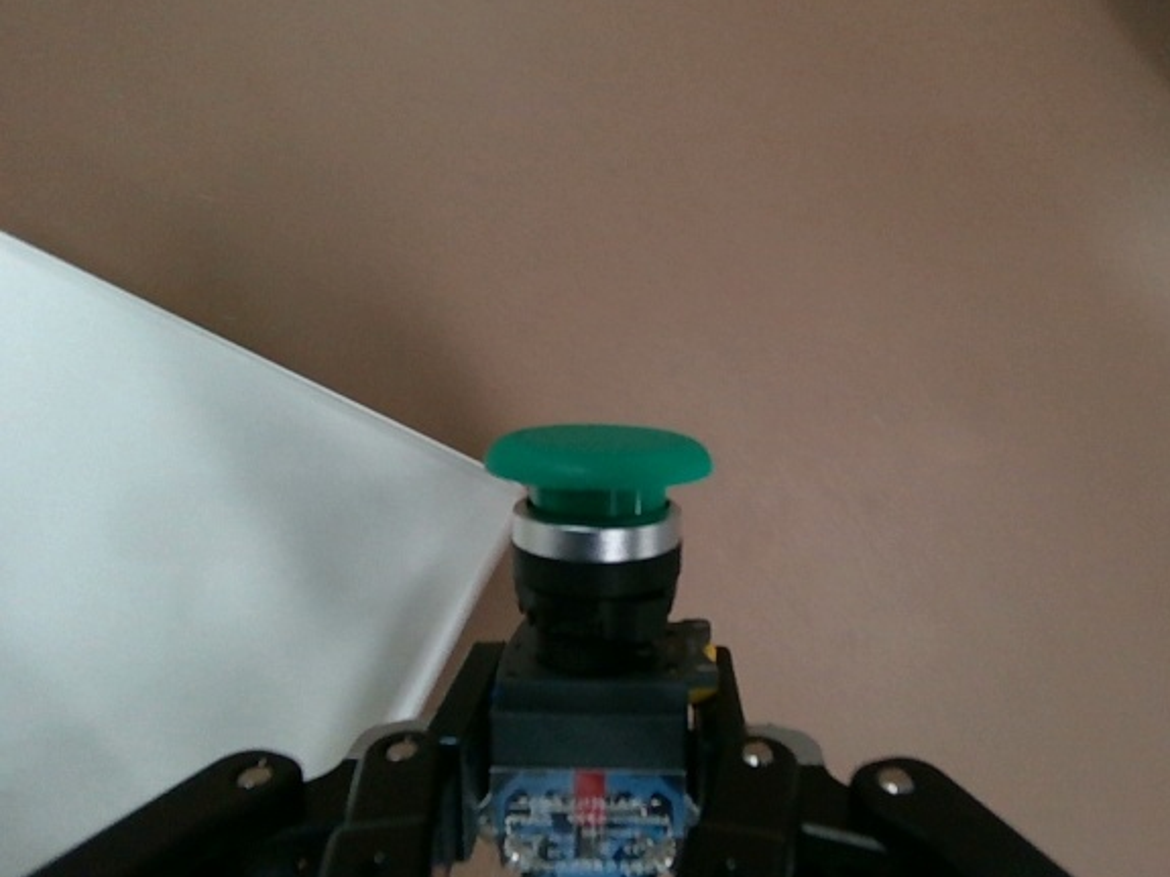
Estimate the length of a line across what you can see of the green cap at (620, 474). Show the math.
Real size ≈ 3.7 cm
Endpoints: (493, 474), (709, 474)
Size in the image = 709 - 493 = 216 px
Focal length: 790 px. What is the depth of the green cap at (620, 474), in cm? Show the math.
Depth = focal length * real size / size in the image = 790 * 3.7 / 216 = 13.5 cm
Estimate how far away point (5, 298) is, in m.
0.32
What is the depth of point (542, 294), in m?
0.39
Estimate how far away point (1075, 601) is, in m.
0.39
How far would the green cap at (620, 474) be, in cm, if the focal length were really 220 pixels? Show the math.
Depth = focal length * real size / size in the image = 220 * 3.7 / 216 = 3.8 cm
